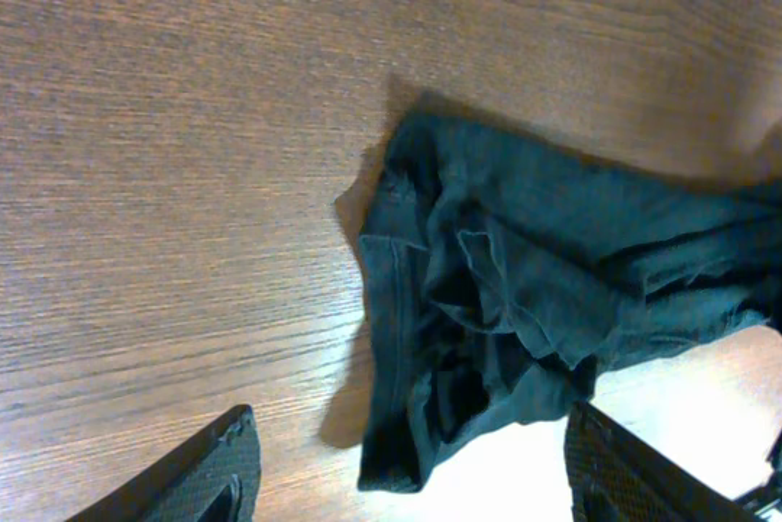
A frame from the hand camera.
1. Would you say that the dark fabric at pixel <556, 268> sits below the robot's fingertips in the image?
nope
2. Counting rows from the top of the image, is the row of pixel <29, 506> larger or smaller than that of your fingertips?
larger
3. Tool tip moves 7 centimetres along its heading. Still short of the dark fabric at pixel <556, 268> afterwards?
yep
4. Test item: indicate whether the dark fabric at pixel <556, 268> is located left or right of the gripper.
right
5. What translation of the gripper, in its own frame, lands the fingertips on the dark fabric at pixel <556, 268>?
7.7 centimetres to the right, 4.2 centimetres down, 15.5 centimetres forward
